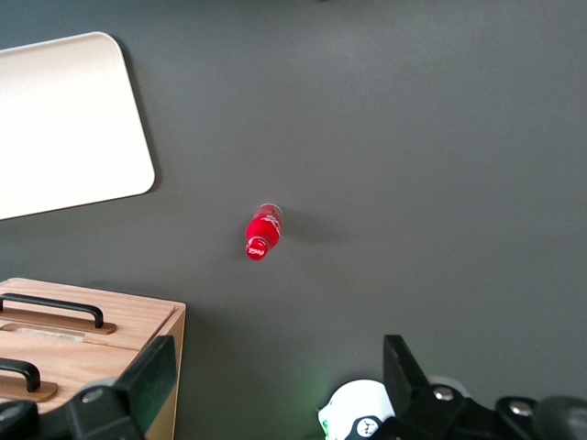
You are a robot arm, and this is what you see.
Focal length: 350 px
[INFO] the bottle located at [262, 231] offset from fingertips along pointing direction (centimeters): 35.3
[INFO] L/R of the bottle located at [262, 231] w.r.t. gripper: left
